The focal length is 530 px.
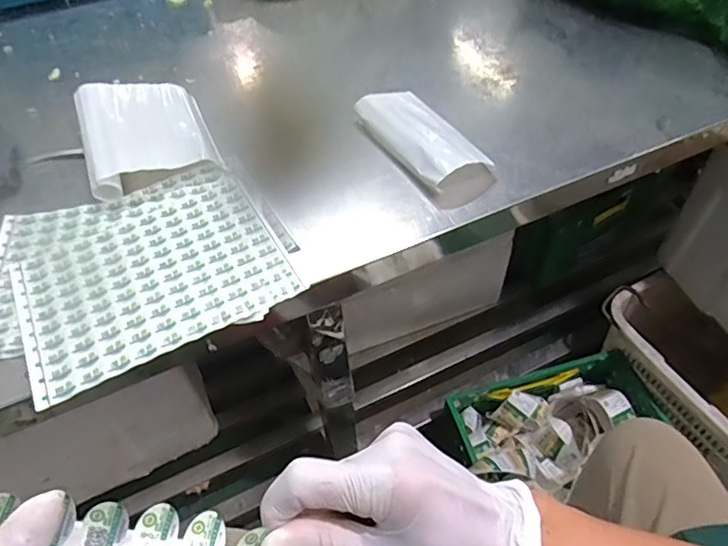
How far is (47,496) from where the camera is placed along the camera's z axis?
0.683ft

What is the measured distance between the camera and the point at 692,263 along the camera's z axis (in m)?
1.070

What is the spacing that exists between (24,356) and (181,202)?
0.250 metres

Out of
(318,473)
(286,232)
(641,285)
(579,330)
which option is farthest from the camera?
(579,330)

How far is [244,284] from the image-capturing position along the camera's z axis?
588mm

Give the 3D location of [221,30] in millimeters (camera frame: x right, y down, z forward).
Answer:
(-267, -454, 985)

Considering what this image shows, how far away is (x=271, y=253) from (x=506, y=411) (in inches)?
28.92

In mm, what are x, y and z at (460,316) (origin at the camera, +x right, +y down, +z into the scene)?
(236, 107, 1287)

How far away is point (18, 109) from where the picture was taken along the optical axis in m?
0.846

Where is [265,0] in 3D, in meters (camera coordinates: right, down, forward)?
(-0.197, -0.545, 1.052)

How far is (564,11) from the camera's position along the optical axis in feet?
3.138

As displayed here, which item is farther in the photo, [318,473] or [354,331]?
[354,331]

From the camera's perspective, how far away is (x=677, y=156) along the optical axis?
2.531 feet

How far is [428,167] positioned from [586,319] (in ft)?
2.804

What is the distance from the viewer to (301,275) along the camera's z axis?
0.594m

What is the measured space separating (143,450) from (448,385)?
66.8cm

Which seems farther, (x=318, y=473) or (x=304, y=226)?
(x=304, y=226)

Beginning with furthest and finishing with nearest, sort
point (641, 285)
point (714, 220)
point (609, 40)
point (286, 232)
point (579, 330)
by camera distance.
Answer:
1. point (579, 330)
2. point (641, 285)
3. point (714, 220)
4. point (609, 40)
5. point (286, 232)

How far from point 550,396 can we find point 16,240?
42.27 inches

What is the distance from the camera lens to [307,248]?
2.040ft

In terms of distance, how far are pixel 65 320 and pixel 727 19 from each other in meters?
1.014

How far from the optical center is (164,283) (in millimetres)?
593

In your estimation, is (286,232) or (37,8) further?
(37,8)
